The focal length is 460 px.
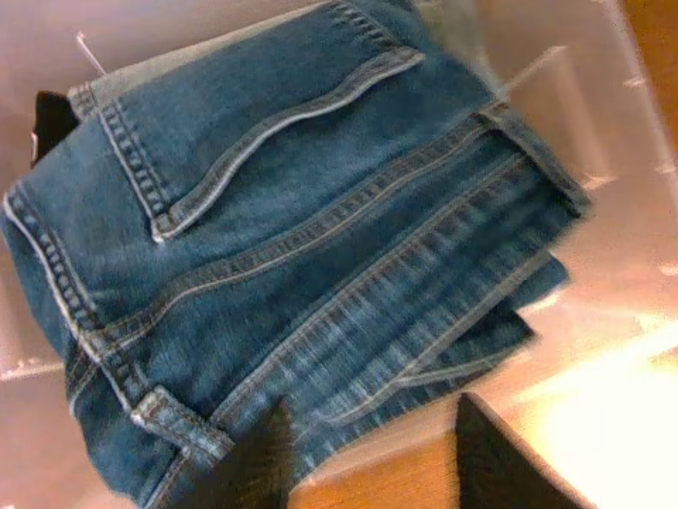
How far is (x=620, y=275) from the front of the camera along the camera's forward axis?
0.366 meters

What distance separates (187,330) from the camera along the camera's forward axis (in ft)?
0.673

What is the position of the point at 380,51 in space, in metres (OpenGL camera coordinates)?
(0.021, 0.103, -0.231)

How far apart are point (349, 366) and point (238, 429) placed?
52 millimetres

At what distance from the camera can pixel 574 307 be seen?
0.363 metres

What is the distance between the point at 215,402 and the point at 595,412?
31.4 cm

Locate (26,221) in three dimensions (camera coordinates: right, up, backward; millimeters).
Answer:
(-148, 16, -229)

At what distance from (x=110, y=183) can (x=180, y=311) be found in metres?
0.072

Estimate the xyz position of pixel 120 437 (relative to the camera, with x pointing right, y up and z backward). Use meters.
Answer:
(-0.090, -0.076, -0.197)

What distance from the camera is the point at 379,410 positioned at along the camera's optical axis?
0.196 meters

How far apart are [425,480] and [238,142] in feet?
0.943

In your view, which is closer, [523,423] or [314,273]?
[314,273]

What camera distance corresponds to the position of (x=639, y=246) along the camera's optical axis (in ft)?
1.209

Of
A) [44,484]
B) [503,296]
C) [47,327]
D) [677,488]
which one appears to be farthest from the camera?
[677,488]

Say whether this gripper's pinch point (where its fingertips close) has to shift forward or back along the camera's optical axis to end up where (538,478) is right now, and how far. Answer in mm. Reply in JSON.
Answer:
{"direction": "back", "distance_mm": 33}

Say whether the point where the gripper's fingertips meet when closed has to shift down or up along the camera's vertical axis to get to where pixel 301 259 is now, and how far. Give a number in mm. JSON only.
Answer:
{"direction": "up", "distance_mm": 32}

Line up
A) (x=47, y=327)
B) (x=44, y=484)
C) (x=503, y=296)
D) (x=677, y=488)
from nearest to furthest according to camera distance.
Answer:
(x=503, y=296) < (x=47, y=327) < (x=44, y=484) < (x=677, y=488)

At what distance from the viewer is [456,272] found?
0.193m

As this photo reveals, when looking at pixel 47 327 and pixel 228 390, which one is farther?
pixel 47 327

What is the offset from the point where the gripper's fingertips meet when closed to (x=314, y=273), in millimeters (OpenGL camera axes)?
(-18, 25, -114)

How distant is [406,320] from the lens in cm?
19.6

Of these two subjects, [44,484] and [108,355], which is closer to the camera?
[108,355]

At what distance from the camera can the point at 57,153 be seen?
235 millimetres

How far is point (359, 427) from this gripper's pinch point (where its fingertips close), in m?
0.109

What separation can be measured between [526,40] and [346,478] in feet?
1.280

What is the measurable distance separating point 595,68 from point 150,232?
38.2 centimetres

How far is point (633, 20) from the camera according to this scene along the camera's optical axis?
38.5 centimetres
